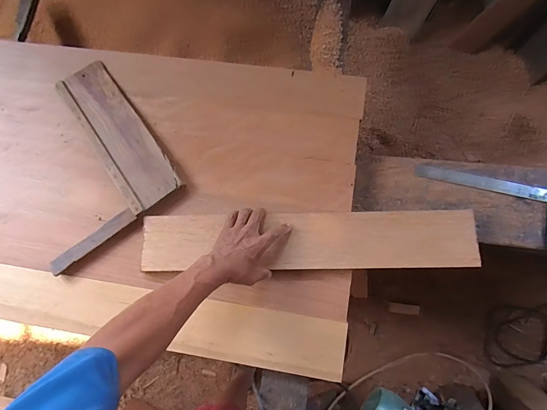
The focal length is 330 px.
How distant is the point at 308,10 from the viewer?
971mm

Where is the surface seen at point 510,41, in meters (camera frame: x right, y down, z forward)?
(0.734, -0.506, 1.034)

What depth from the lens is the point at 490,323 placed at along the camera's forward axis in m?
1.19

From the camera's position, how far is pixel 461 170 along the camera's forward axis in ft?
2.37

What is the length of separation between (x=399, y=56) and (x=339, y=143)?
0.50 meters

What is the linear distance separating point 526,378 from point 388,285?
504 mm

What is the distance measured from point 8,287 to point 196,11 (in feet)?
2.63

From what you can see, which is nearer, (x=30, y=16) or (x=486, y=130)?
(x=30, y=16)

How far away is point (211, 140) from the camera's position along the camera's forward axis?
72.5 cm

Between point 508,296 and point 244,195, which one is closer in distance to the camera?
point 244,195

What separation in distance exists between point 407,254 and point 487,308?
822 mm

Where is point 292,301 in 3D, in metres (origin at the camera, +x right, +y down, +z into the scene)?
(0.035, 0.180, 0.622)

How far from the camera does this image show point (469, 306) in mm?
1188

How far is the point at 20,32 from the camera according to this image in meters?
0.85

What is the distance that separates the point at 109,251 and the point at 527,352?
4.548 feet

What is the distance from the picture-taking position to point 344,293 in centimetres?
62.7

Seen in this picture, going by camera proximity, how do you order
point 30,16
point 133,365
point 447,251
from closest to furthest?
point 133,365 → point 447,251 → point 30,16

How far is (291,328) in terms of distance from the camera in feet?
2.02

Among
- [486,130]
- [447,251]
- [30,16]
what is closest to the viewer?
[447,251]

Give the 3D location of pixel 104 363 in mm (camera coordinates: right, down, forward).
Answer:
(-183, 171, 361)

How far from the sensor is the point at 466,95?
1.04 m

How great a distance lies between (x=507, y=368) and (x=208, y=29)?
149.3 cm

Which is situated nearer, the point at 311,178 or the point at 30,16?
the point at 311,178
